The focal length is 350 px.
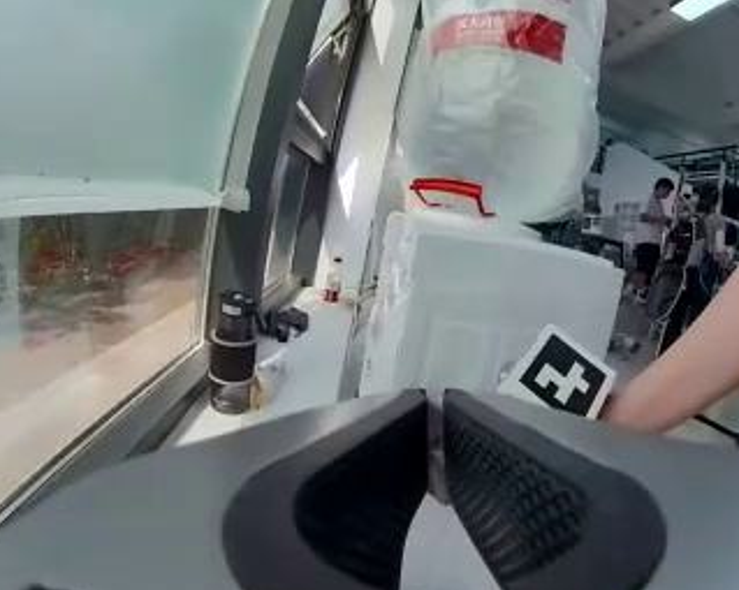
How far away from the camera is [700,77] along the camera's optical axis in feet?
6.621

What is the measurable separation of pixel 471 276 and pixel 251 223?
0.636 metres

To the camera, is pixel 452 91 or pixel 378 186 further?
pixel 378 186

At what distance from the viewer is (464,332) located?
1.198 ft

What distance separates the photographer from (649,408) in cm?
21.6

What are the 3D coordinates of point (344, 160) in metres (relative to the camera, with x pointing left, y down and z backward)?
(0.141, -0.663, -1.669)

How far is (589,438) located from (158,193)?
66.9 centimetres

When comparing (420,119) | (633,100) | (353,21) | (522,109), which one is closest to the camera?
(522,109)

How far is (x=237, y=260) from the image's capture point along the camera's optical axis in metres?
0.849

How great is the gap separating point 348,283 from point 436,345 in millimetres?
1433

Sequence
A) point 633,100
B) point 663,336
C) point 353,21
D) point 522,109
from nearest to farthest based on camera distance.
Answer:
1. point 522,109
2. point 353,21
3. point 663,336
4. point 633,100

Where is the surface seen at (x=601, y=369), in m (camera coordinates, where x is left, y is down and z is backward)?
(-0.159, 0.059, -0.217)

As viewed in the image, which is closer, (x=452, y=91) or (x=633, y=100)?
(x=452, y=91)

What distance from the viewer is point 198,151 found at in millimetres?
666

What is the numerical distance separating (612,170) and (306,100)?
3.608m

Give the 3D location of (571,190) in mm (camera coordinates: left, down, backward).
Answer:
(-263, -130, -395)

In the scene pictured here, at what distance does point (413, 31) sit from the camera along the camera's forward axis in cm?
149.8

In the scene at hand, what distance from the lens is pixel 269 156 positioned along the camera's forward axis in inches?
31.05

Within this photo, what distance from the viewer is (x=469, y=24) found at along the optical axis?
1.089 ft

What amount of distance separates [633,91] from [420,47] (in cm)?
379.5

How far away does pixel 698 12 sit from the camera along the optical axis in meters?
1.093

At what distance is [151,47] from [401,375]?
0.577 meters

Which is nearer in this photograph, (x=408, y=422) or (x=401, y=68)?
(x=408, y=422)
